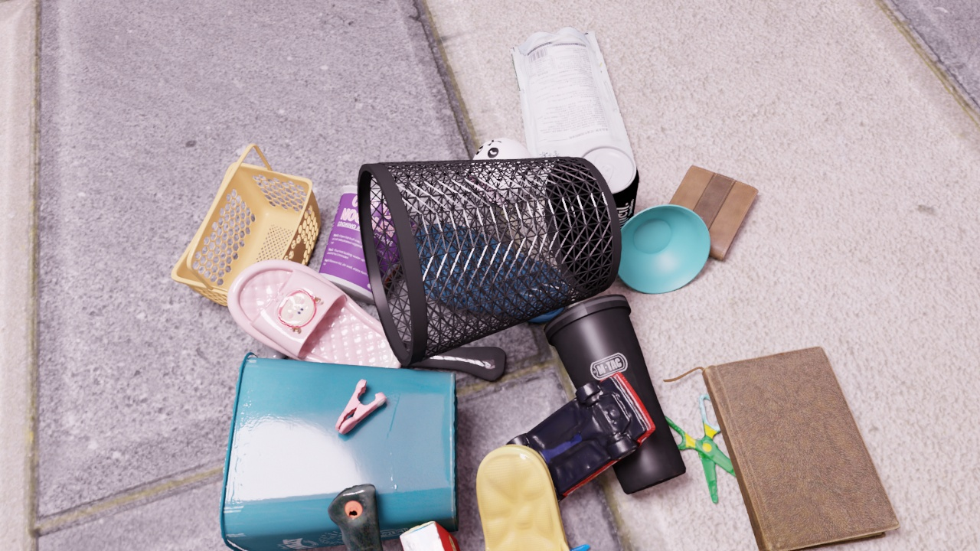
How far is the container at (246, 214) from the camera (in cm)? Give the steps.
Opposite edges: (295, 175), (223, 305)
Real span ≈ 19.2 cm
Span in the image = √((295 − 223)² + (305 − 175)²) = 149 px
Focal length ≈ 700 px
Distance from the camera = focal length × real span / span in the image = 700 × 19.2 / 149 = 90.2 cm
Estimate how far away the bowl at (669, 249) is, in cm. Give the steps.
Opposite edges: (621, 249), (710, 249)
Real span ≈ 11.2 cm
Span in the image = 710 − 621 = 89 px
Distance from the camera = focal length × real span / span in the image = 700 × 11.2 / 89 = 88.1 cm
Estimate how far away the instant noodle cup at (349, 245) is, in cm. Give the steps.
Opposite edges: (344, 185), (362, 302)
Real span ≈ 15.4 cm
Span in the image = √((362 − 344)² + (302 − 185)²) = 118 px
Distance from the camera = focal length × real span / span in the image = 700 × 15.4 / 118 = 91.4 cm
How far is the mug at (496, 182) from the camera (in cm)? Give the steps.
Opposite edges: (503, 138), (503, 199)
Real span ≈ 8.4 cm
Span in the image = 199 − 138 = 61 px
Distance from the camera = focal length × real span / span in the image = 700 × 8.4 / 61 = 96.4 cm
